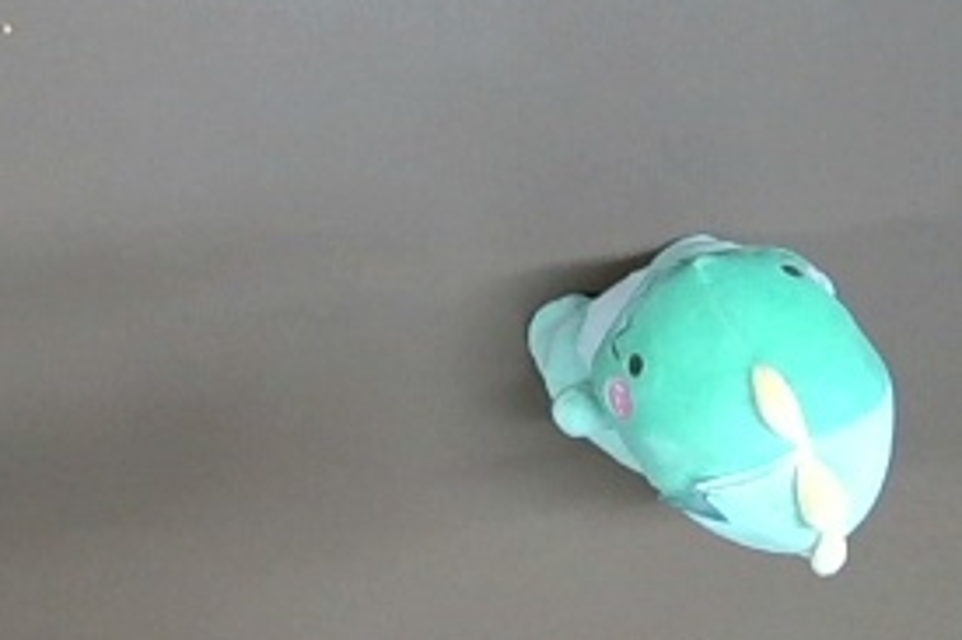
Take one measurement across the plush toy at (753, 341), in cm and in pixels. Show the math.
Actual size ≈ 9.8 cm
Endpoints: (657, 487), (806, 263)
Size in the image = √((806 − 657)² + (487 − 263)²) = 269 px
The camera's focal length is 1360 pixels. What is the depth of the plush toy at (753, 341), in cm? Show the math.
Distance = focal length × actual size ÷ size in the image = 1360 × 9.8 ÷ 269 = 49.5 cm
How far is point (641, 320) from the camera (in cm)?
49.8
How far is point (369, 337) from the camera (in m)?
0.644
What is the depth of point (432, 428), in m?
0.651
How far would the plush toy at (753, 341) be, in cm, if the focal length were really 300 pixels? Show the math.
Distance = focal length × actual size ÷ size in the image = 300 × 9.8 ÷ 269 = 10.9 cm
